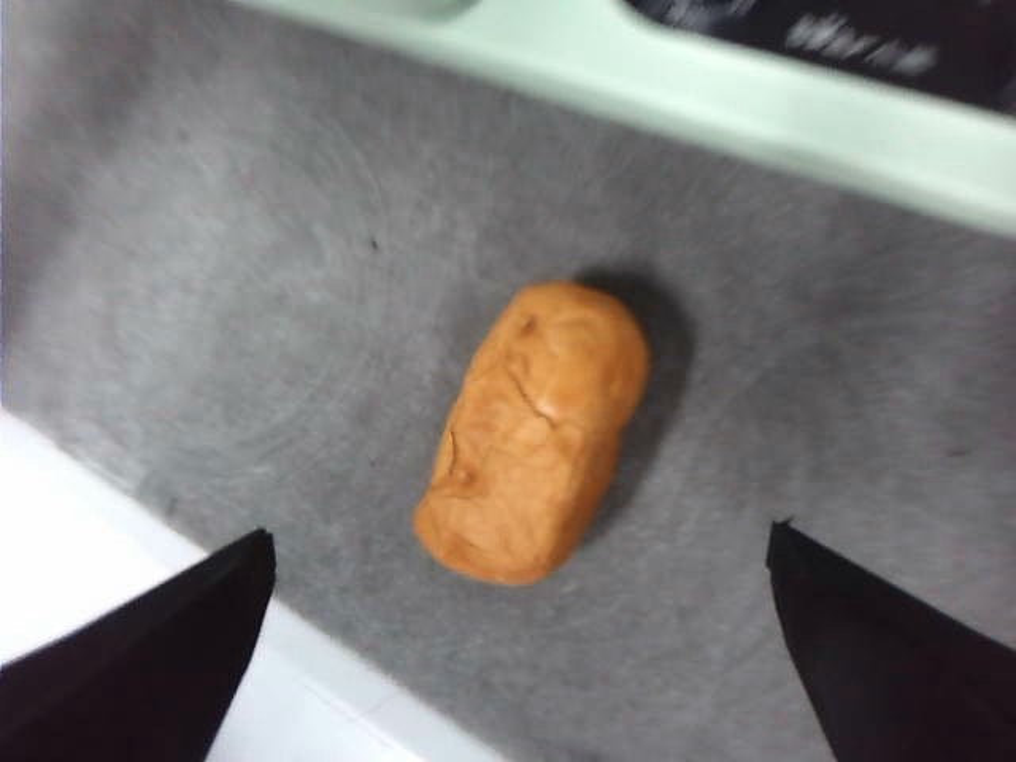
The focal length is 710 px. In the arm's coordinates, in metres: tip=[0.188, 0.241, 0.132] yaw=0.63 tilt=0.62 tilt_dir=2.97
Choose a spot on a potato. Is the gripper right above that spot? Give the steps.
Potato: at (535, 434)
Going straight down, the gripper lands at: (680, 494)
Gap right in the picture ~ -0.029 m
Gap up in the picture ~ 0.018 m
Picture right, in the arm's axes = (cos(yaw), sin(yaw)) = (cos(0.63), sin(0.63)) = (0.808, 0.589)
Picture up, in the arm's axes = (-sin(yaw), cos(yaw)) = (-0.589, 0.808)
Move = gap right * picture right + gap up * picture up = -0.029 * (0.808, 0.589) + 0.018 * (-0.589, 0.808) = (-0.034, -0.003) m
Target = tip + move = (0.188, 0.241) + (-0.034, -0.003) = (0.154, 0.238) m
Length of the move = sqrt((-0.034)**2 + (-0.003)**2) = 0.034 m
Lined up (within 0.02 m)? 0.034 >= 0.02, so no
